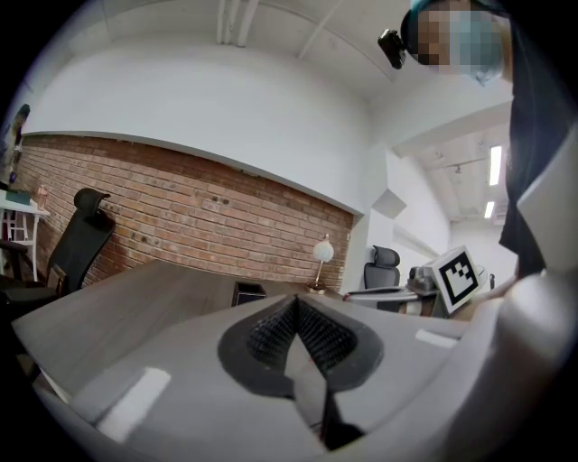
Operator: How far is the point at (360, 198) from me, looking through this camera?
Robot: Around 107 cm.
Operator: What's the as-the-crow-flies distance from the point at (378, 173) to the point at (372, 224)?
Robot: Around 45 cm.
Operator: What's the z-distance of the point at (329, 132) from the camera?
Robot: Around 97 cm.
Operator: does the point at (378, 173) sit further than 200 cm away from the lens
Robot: No.
